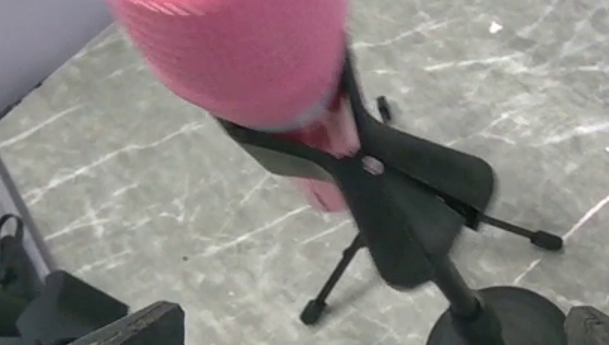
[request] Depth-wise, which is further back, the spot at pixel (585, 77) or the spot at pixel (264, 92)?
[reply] The spot at pixel (585, 77) is deeper.
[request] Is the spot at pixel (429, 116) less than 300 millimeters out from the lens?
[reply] no
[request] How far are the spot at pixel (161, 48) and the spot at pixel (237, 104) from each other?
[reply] Best guess: 21 millimeters.
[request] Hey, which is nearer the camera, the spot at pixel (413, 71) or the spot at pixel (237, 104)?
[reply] Going with the spot at pixel (237, 104).
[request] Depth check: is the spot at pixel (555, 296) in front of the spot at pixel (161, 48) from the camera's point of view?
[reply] no
